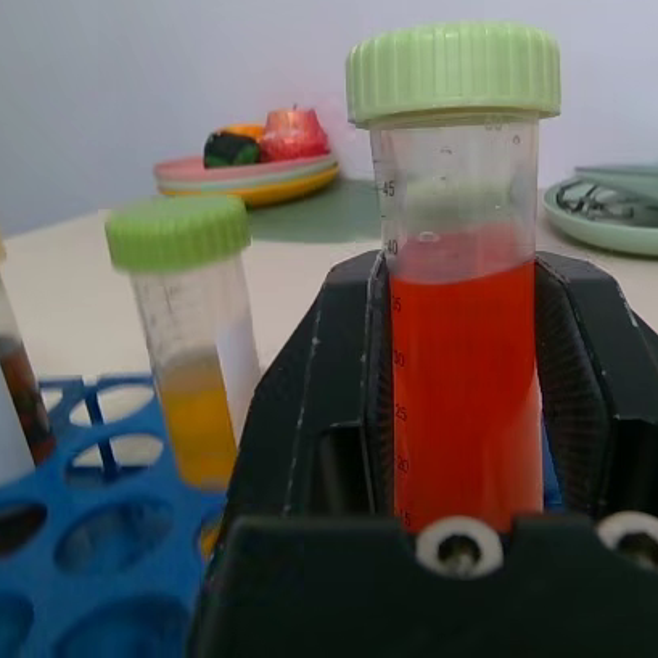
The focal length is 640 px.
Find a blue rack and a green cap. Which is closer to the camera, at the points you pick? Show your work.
Blue rack: at (105, 581), depth ≈ 13.1 cm
Green cap: at (451, 66), depth ≈ 7.9 cm
Comparison: 7.9 < 13.1
Closer: green cap
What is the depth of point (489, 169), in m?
0.087
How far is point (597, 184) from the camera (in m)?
0.467
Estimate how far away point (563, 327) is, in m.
0.082
